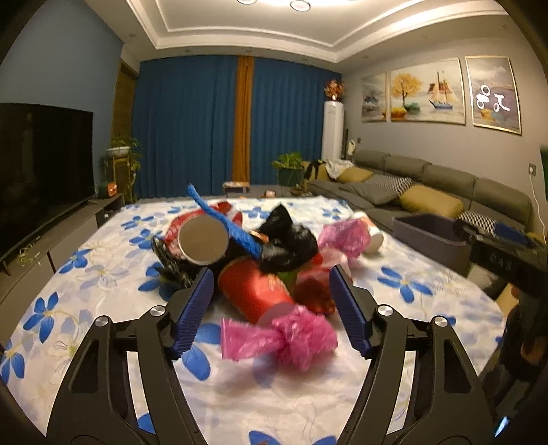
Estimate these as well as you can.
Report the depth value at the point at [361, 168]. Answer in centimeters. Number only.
264.3
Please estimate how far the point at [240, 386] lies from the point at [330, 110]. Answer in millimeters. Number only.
3752
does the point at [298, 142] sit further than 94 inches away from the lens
Yes
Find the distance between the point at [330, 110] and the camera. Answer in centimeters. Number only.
314.1
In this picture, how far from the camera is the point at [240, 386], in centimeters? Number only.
14.5
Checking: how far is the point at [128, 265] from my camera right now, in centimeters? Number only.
30.9
